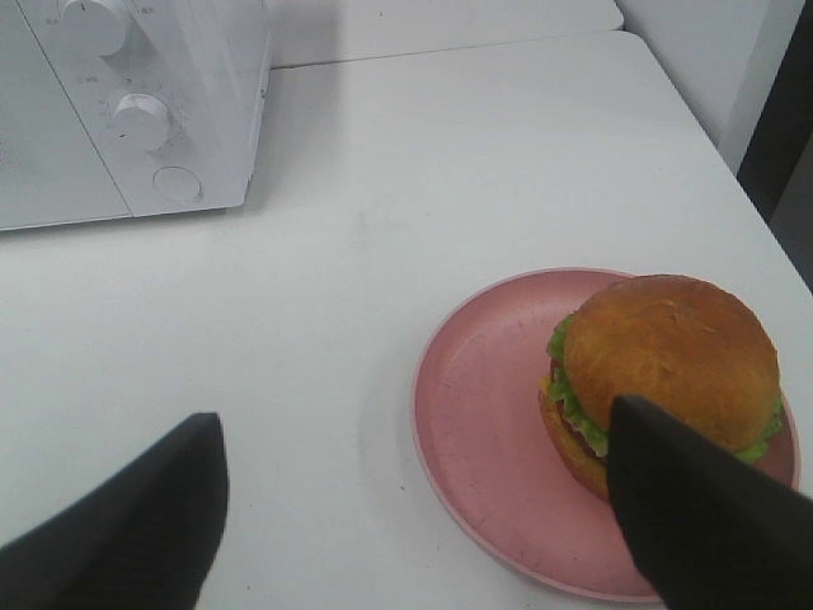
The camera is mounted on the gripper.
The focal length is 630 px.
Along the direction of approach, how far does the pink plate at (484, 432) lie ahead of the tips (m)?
0.226 m
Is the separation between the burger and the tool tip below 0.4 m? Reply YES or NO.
YES
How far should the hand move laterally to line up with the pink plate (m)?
right by 0.047 m
